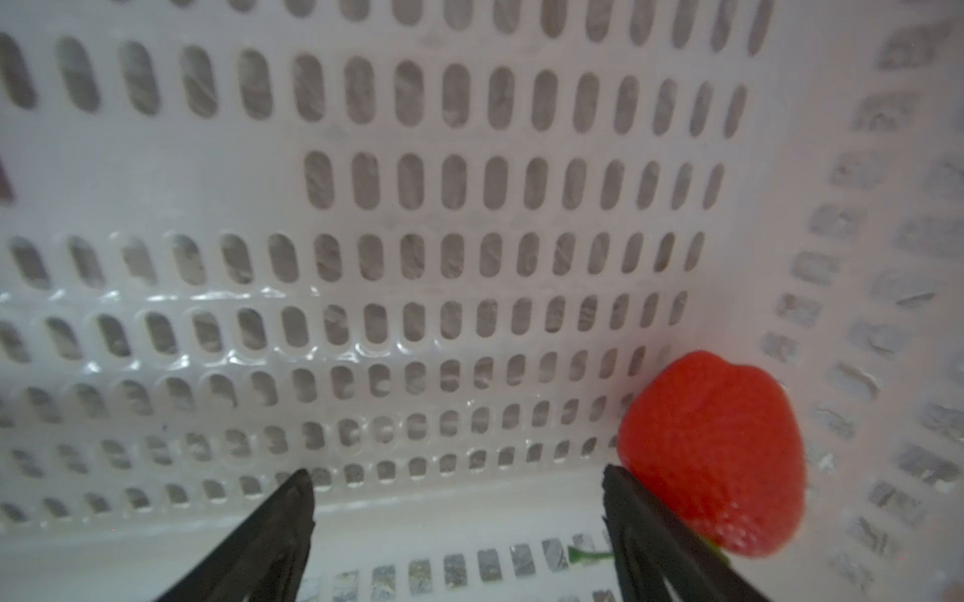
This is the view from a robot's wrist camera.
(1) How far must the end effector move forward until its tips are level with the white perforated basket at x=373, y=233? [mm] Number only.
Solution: 17
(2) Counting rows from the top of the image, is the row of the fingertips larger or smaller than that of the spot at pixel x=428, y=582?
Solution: smaller
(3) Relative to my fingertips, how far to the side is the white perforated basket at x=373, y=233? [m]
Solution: 0.022 to the left
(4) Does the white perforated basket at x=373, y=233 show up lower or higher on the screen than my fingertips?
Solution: higher
